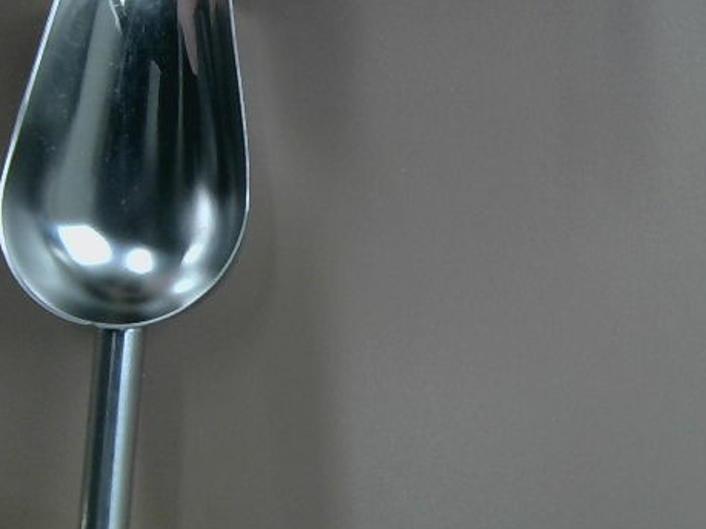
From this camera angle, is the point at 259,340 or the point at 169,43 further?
the point at 259,340

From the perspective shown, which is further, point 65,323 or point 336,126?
point 65,323

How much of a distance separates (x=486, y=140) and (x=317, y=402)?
0.140 m

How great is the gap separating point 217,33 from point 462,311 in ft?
0.520

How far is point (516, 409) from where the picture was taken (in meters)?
0.318

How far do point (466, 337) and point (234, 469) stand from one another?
12.4 cm

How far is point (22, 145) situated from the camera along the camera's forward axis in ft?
0.954

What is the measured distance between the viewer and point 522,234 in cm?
30.8

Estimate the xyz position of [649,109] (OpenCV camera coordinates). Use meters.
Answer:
(0.127, -0.066, 0.295)

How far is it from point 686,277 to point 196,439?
23.3 centimetres

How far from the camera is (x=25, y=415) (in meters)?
0.343

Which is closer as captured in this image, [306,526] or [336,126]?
[336,126]

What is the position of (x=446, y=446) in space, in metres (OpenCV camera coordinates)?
(0.043, 0.083, 0.324)

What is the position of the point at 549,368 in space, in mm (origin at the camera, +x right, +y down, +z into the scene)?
(88, 47, 314)

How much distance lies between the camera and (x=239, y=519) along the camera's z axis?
33.9 cm

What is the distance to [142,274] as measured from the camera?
293 mm

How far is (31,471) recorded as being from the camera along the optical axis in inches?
13.62

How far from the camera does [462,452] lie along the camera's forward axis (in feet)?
1.062

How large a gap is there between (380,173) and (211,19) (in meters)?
0.095

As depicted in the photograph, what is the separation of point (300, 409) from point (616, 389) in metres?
0.143

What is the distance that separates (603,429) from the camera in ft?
1.035
